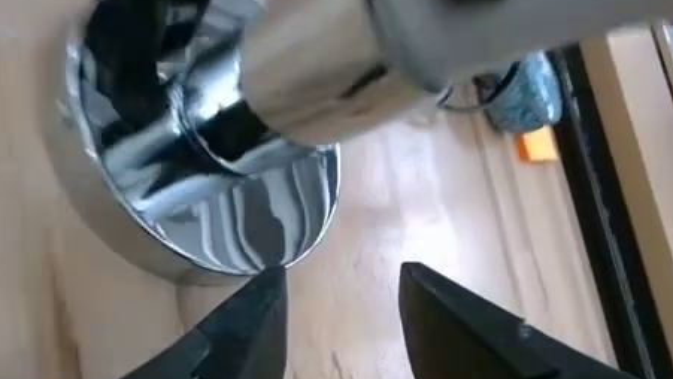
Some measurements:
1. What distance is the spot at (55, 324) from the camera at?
It's about 10.8 cm away.
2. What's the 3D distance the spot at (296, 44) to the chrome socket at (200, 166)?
Somewhere around 4.4 cm.
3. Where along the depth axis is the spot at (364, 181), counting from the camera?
Its depth is about 21.9 cm.
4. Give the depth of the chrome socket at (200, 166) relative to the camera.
Depth: 13.1 cm.
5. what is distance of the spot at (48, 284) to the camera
The camera is 10.9 cm from the spot at (48, 284).
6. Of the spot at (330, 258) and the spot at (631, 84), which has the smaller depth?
The spot at (330, 258) is closer.
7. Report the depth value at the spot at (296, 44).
10.9 cm from the camera.
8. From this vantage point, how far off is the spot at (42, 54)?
It's about 12.4 cm away.
